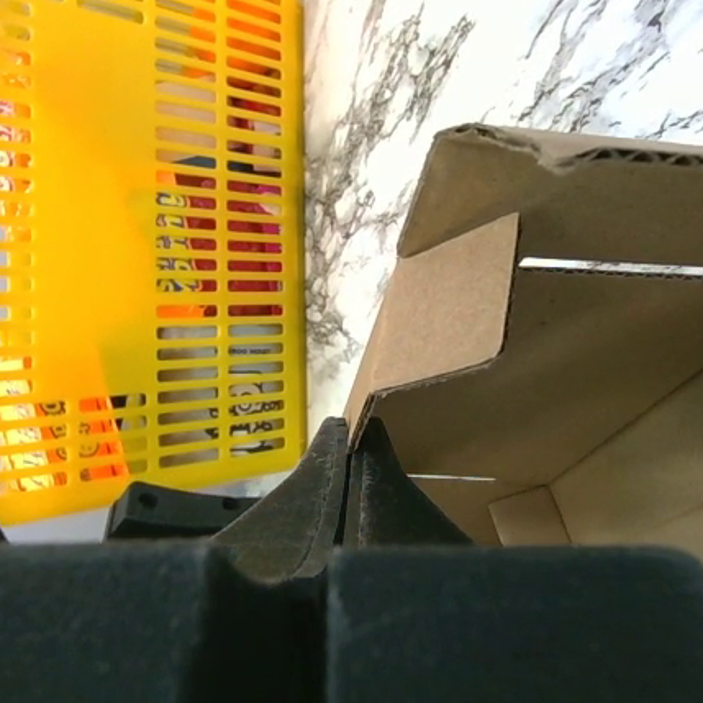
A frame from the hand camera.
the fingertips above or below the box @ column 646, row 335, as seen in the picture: below
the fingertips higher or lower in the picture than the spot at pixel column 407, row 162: lower
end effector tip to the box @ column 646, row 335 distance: 0.069 m
